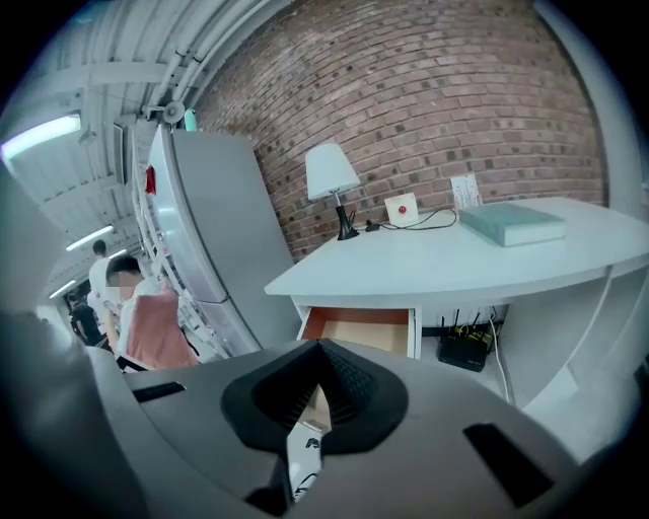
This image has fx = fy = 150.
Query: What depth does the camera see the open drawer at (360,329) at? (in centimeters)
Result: 42.3 cm
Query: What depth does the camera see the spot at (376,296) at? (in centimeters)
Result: 28.7 cm
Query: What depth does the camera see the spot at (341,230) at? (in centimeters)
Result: 59.7 cm
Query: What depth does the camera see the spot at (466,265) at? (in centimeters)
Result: 18.1 cm
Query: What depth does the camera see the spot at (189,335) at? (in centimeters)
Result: 153.4 cm
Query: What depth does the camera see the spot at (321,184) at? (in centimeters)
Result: 48.5 cm
